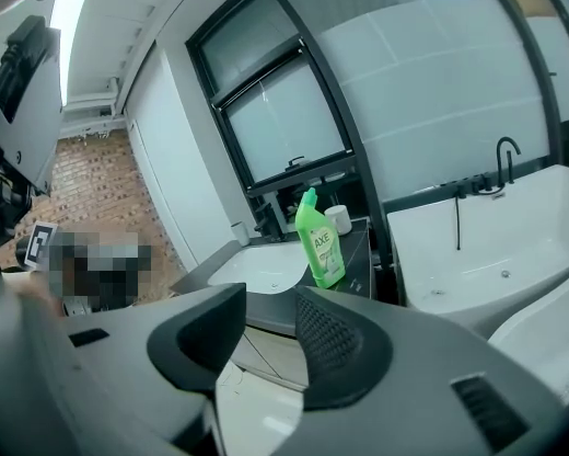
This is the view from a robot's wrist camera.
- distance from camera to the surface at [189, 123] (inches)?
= 37.1
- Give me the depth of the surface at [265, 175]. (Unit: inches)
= 51.1
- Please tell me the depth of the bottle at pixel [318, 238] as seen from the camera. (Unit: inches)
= 14.1
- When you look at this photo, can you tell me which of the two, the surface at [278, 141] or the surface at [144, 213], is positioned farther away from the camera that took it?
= surface at [144, 213]
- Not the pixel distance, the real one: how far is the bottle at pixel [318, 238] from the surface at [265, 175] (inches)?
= 42.0
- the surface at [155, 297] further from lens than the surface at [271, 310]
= Yes
